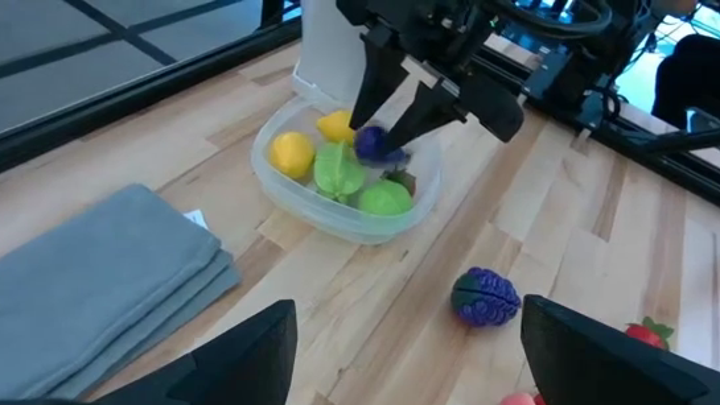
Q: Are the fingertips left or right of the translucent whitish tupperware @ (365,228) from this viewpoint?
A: Right.
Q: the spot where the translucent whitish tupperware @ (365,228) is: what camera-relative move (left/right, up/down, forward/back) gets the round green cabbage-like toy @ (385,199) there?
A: Left by 0.7 in, down by 1.0 in, back by 0.7 in.
